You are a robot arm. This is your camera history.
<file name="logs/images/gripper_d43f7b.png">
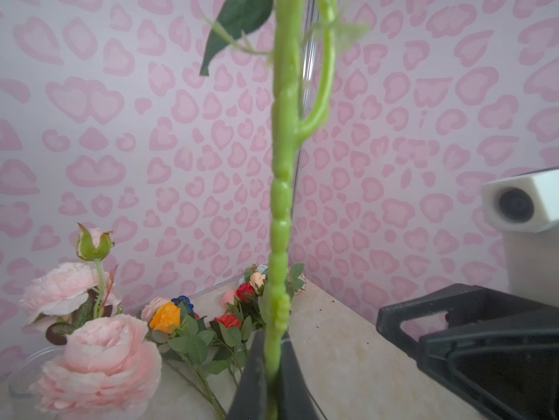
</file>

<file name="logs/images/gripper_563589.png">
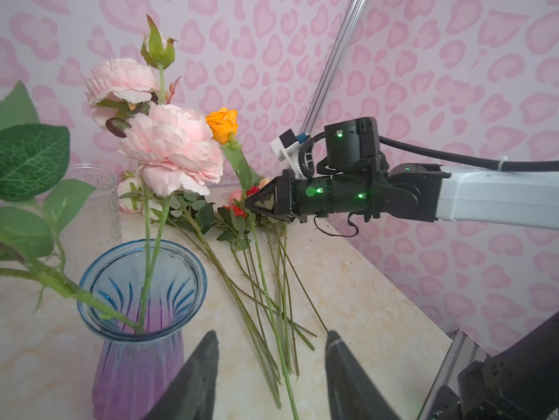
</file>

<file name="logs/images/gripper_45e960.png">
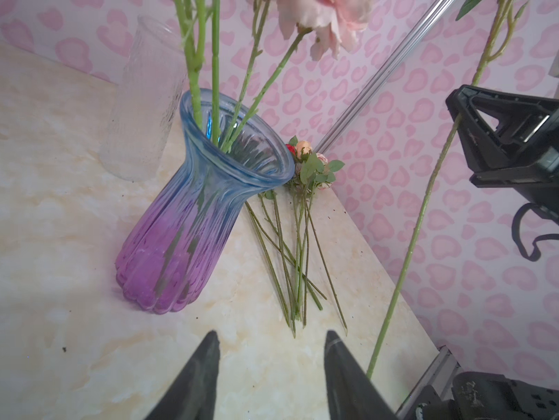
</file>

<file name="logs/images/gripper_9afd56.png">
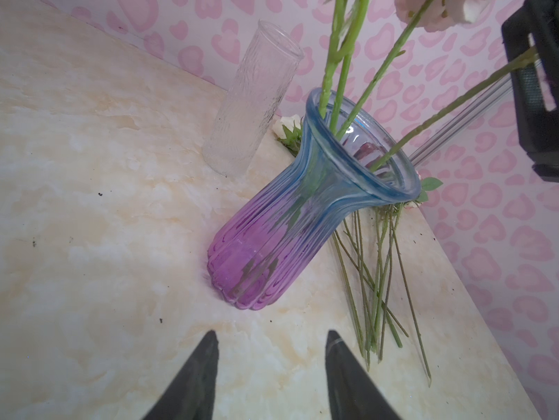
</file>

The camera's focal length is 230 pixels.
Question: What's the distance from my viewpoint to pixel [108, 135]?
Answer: Roughly 12.4 in from the viewpoint.

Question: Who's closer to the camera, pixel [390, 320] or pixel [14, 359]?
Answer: Pixel [14, 359], it seems.

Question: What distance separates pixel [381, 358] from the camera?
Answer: Looks like 14.1 in.

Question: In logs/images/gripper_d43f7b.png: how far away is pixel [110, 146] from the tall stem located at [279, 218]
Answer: Straight line: 22.6 in.

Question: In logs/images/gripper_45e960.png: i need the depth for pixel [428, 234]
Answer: Roughly 28.8 in from the viewpoint.

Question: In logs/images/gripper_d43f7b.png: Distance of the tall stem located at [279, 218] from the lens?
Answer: Somewhere near 2.5 in.

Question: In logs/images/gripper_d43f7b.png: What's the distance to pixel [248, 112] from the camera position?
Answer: Somewhere near 27.7 in.

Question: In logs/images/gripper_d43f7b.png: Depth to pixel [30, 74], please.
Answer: About 15.0 in from the camera.

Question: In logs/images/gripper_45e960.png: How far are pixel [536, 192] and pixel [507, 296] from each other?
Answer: I'd say 21.3 in.

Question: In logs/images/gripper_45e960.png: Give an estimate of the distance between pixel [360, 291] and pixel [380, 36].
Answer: roughly 27.9 in

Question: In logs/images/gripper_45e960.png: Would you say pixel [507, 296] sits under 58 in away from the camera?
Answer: yes

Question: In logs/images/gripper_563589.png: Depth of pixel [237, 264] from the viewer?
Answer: I'd say 21.7 in.

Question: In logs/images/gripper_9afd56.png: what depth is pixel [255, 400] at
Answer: It's roughly 9.4 in from the lens.

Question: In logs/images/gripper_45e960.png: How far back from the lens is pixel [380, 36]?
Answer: It's about 28.9 in away.

